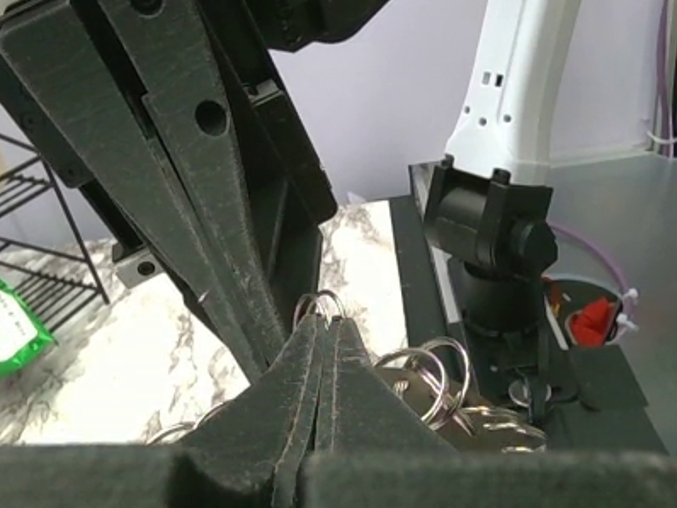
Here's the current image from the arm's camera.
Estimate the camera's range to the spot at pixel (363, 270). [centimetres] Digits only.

66.3

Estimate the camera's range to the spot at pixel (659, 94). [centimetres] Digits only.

73.4

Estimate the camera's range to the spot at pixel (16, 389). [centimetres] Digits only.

59.1

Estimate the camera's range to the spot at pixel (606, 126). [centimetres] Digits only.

76.4

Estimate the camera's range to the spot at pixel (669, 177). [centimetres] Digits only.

71.2

